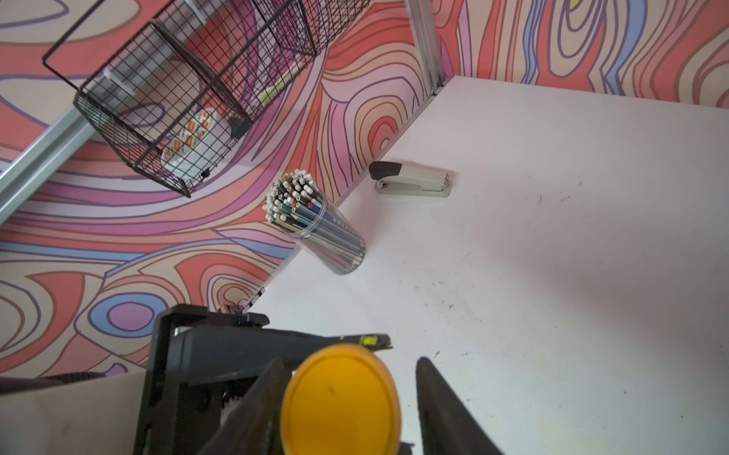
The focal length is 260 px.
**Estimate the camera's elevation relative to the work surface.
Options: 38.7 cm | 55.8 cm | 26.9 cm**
38.7 cm

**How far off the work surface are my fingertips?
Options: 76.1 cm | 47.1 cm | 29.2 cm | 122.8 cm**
29.2 cm

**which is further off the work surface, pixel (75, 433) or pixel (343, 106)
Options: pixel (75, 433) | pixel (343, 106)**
pixel (75, 433)

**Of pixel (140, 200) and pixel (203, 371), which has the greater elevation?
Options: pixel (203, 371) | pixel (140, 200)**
pixel (203, 371)

